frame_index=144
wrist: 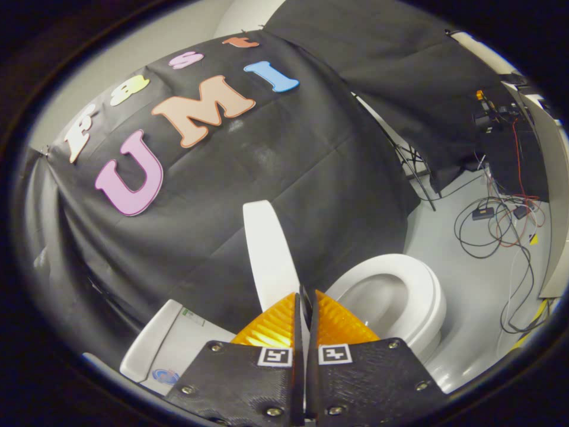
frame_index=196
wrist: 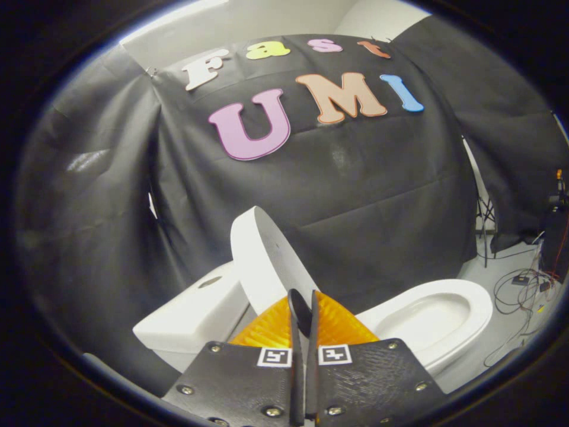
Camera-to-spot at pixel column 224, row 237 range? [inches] about 26.6 in
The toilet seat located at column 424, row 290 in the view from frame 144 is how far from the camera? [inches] about 9.6 in
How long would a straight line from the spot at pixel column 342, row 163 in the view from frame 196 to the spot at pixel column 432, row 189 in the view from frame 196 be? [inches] about 17.2 in
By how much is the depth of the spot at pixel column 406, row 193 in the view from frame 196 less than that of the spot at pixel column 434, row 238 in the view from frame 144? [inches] 4.3 in
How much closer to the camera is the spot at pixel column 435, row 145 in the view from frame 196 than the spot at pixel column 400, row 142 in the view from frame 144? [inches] 14.4 in
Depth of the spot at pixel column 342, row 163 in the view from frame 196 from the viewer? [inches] about 26.3 in
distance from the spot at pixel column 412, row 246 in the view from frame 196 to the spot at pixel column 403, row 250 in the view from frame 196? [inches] about 2.0 in
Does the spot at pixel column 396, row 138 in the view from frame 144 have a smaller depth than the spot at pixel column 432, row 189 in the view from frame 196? no
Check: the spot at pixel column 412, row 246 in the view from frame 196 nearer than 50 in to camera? yes
